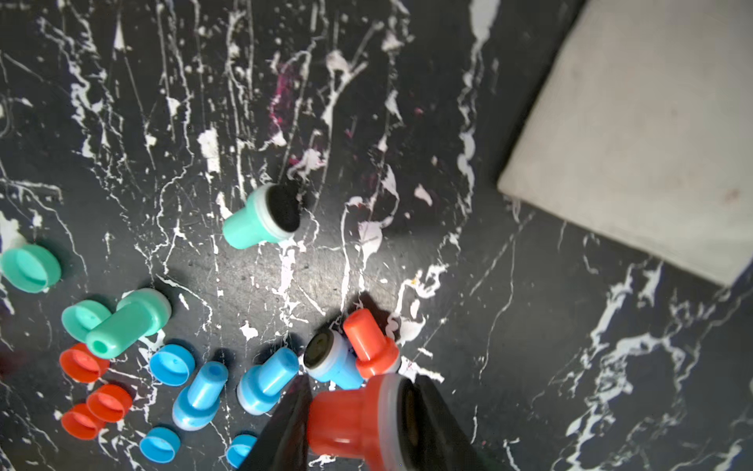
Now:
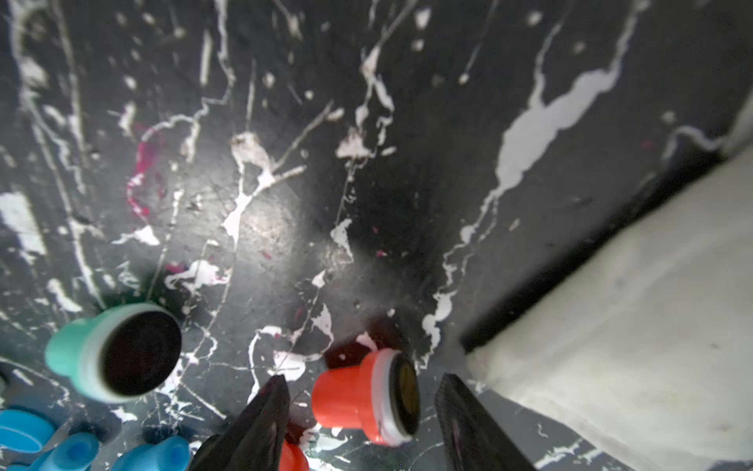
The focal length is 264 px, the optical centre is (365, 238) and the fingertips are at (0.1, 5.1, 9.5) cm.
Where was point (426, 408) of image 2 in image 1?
[482, 260]
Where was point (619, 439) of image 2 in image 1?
[653, 237]
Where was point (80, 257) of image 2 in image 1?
[239, 168]
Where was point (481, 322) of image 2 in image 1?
[499, 154]
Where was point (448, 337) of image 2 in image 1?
[479, 174]
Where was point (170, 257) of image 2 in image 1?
[291, 152]
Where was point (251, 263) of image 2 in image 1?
[340, 142]
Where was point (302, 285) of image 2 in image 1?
[372, 152]
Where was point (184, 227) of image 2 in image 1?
[300, 125]
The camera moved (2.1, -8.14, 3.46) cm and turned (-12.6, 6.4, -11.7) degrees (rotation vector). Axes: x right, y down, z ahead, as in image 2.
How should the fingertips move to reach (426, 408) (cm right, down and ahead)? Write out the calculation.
Same point in image 1: (482, 260)
Lens distortion: small
Without the rotation = (482, 260) rotated by (12.6, -6.4, 11.7) degrees = (447, 222)
Shift in y = 222 - 408 = -186 px
Pixels from centre = 222 - 238 = -16 px
Depth = (focal length * move down - pixels from centre * move ahead) / shift = (264 * (-8.14) - (-16) * 3.46) / (-186) = (-2148.96 - (-55.36)) / (-186) = -2093.6 / (-186) = 11.3 cm
Right of the camera: about 2.6 cm
Down from the camera: about 6.9 cm
Offset = (right, down, depth) - fingertips = (2.6, 6.9, 11.3) - (0.1, 5.1, 9.5) = (2.5, 1.8, 1.8) cm
Between the fingers? no
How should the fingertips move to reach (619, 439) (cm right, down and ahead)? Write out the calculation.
Same point in image 1: (653, 237)
Lens distortion: small
Without the rotation = (653, 237) rotated by (12.6, -6.4, 11.7) degrees = (596, 232)
Shift in y = 232 - 439 = -207 px
Pixels from centre = 232 - 238 = -6 px
Depth = (focal length * move down - pixels from centre * move ahead) / shift = (264 * (-8.14) - (-6) * 3.46) / (-207) = (-2148.96 - (-20.76)) / (-207) = -2128.2 / (-207) = 10.3 cm
Right of the camera: about 10.0 cm
Down from the camera: about 7.3 cm
Offset = (right, down, depth) - fingertips = (10.0, 7.3, 10.3) - (0.1, 5.1, 9.5) = (9.9, 2.2, 0.8) cm
Between the fingers? no
